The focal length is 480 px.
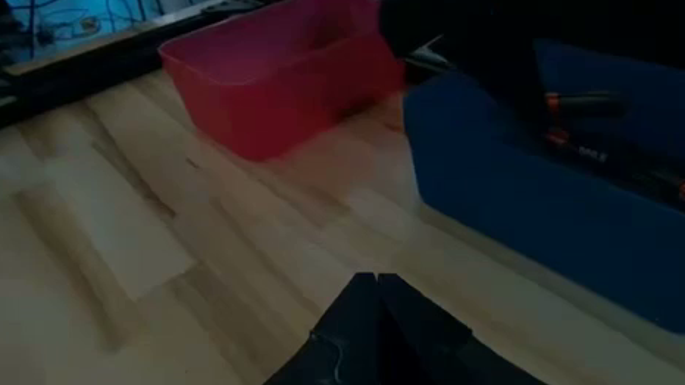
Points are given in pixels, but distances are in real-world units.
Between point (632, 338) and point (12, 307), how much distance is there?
1.063ft

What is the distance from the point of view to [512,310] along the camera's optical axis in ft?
0.765

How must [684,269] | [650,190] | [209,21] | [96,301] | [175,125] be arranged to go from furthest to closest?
[209,21] > [175,125] > [650,190] > [96,301] > [684,269]

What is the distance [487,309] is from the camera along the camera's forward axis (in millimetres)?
235

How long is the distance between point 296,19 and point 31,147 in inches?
10.55

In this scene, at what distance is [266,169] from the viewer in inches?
13.79

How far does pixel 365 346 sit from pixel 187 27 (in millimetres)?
589

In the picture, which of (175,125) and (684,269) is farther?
(175,125)

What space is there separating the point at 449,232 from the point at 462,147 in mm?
56

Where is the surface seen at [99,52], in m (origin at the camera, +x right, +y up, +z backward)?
(-0.277, 0.159, -0.538)

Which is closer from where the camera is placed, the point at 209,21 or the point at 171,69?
the point at 171,69

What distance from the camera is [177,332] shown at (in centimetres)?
24.0

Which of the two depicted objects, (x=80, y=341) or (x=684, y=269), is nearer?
(x=684, y=269)

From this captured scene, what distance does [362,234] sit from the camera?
286mm

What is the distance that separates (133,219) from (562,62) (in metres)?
0.303

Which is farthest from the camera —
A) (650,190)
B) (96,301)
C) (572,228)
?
(650,190)

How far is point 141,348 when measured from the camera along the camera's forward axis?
0.234m

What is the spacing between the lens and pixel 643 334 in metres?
0.216

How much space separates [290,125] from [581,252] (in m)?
0.219

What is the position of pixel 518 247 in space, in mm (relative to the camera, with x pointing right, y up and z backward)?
(96, -30, -261)

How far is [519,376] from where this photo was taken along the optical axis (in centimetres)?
6.1

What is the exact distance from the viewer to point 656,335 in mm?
215

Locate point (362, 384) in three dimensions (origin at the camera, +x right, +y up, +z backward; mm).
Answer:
(2, -24, -58)
